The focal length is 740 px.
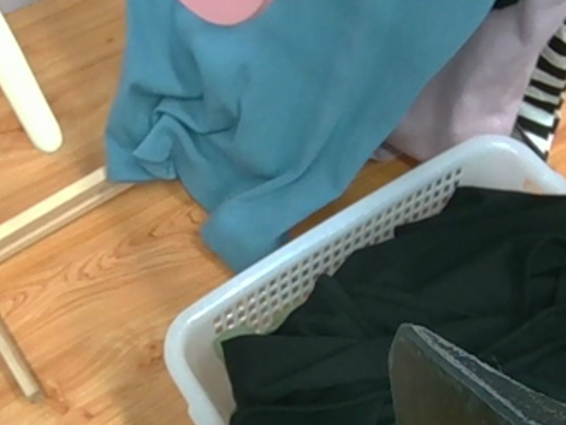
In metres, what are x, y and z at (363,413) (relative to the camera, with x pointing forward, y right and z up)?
(0.462, 0.048, -0.125)

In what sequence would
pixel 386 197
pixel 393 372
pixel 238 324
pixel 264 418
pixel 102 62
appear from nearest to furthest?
1. pixel 393 372
2. pixel 264 418
3. pixel 238 324
4. pixel 386 197
5. pixel 102 62

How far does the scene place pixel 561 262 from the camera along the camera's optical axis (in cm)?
55.8

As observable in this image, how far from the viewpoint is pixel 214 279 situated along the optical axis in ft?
2.168

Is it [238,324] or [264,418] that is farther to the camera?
[238,324]

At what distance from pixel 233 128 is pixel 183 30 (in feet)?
0.260

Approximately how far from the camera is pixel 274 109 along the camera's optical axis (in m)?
0.498

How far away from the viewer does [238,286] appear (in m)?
0.542

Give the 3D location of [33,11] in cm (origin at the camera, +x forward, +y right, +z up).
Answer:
(80.8, -27.9, 22.4)

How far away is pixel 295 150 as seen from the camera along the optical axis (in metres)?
0.504

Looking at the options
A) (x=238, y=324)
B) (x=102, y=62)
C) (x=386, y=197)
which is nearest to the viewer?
(x=238, y=324)

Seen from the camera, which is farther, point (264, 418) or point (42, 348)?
point (42, 348)

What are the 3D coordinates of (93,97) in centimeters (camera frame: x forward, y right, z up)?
(75.5, -19.7, 11.9)

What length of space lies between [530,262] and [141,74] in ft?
1.054

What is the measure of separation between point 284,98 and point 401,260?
150mm

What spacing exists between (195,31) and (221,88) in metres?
0.043

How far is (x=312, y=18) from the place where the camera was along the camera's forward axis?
0.446 meters

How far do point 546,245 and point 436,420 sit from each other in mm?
467

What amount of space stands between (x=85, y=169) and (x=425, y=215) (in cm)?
32.1

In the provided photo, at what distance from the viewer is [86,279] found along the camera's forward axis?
64.9 centimetres

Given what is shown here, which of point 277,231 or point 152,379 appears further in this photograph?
point 152,379

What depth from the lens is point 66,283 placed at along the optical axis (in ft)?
2.117

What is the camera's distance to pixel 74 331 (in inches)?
24.52
